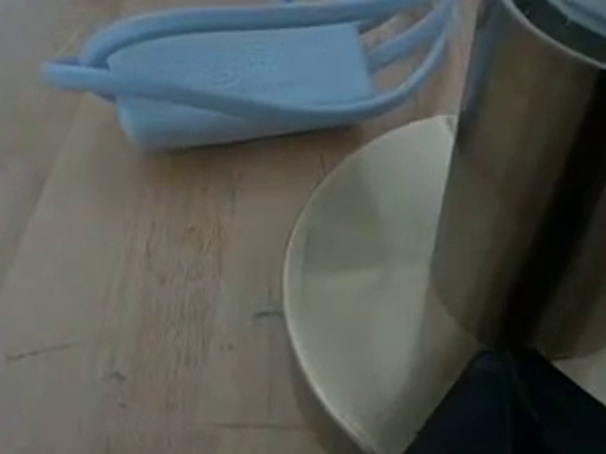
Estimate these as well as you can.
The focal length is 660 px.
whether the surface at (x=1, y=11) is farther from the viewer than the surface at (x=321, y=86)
yep
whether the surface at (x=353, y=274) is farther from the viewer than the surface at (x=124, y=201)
nope
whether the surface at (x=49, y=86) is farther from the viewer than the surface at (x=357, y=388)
yep
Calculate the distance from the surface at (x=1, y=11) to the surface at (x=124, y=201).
about 8.3 cm
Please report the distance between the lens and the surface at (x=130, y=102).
about 15.7 cm
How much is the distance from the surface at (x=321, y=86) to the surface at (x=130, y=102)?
about 4.3 cm
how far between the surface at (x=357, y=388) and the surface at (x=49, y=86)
about 12.2 cm
